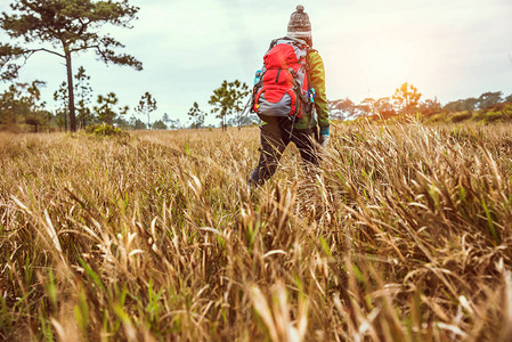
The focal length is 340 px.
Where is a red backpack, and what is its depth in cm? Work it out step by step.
Position in the image: (284, 81)
Edges: (276, 117), (292, 38)
Apparent size = √((292 − 276)² + (117 − 38)²) = 81 px
Physical size ≈ 58.3 cm
Depth = focal length × physical size ÷ apparent size = 340 × 58.3 ÷ 81 = 244.7 cm
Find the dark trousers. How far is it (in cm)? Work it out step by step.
Position in the image: (278, 146)
Edges: (249, 179), (316, 128)
Apparent size = √((316 − 249)² + (179 − 128)²) = 84 px
Physical size ≈ 65.1 cm
Depth = focal length × physical size ÷ apparent size = 340 × 65.1 ÷ 84 = 263.5 cm
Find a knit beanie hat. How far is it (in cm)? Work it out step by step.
Position in the image: (299, 24)
Edges: (299, 5), (300, 38)
Apparent size = √((300 − 299)² + (38 − 5)²) = 33 px
Physical size ≈ 26.0 cm
Depth = focal length × physical size ÷ apparent size = 340 × 26.0 ÷ 33 = 267.9 cm
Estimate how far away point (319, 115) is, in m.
2.670
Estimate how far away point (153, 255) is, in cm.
131.5
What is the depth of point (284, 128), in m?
2.556
